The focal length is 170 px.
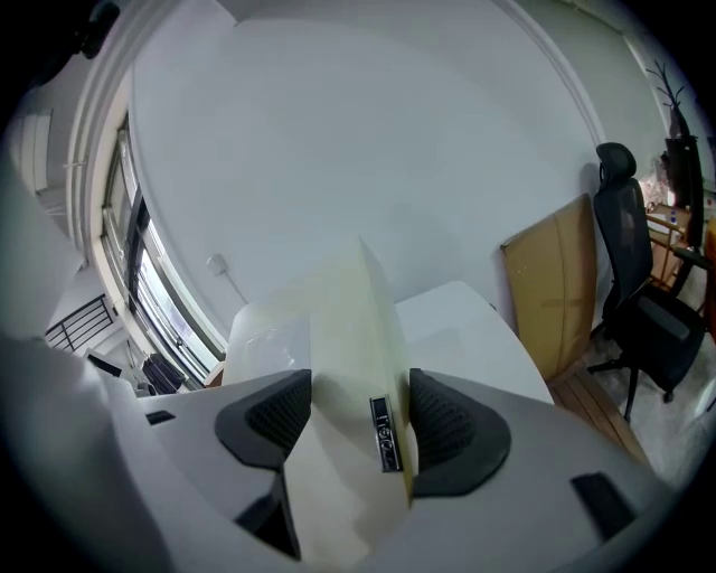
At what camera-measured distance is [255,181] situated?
0.491 m

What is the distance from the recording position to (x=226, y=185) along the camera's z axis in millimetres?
502

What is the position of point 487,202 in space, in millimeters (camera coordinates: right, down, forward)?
(413, -274, 432)

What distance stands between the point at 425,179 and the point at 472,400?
0.555m

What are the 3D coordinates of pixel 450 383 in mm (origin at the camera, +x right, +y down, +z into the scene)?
(49, 52, 77)

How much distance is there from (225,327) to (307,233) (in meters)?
0.765

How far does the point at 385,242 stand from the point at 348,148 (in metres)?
0.318

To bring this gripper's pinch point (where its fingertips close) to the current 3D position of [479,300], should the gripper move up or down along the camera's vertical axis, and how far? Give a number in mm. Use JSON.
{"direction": "up", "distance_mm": 27}

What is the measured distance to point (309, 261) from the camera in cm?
58.8

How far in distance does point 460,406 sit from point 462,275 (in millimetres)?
583

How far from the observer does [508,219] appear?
1.438ft

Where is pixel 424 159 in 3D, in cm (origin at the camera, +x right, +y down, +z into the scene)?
(19.7, -38.2, 41.5)

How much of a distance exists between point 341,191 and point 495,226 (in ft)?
1.697

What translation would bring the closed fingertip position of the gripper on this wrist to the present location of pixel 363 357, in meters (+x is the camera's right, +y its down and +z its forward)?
(0.010, -0.004, 0.006)

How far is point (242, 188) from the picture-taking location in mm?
505

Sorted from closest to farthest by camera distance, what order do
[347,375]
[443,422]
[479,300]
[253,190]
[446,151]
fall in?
1. [443,422]
2. [347,375]
3. [479,300]
4. [446,151]
5. [253,190]

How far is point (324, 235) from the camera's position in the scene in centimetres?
54.5

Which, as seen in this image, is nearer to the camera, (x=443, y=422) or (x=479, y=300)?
(x=443, y=422)

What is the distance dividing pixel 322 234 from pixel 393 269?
26.4cm

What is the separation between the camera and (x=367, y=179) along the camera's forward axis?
461 mm

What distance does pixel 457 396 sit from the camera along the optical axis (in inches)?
2.51

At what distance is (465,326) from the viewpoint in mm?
263

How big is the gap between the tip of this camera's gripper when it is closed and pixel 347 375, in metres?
0.010

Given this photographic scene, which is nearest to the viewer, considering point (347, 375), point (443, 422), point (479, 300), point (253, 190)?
point (443, 422)

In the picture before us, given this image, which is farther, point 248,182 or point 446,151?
point 248,182

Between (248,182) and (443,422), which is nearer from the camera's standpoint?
(443,422)

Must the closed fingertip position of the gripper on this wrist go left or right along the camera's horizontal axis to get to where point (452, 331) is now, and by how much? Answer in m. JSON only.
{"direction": "right", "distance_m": 0.174}
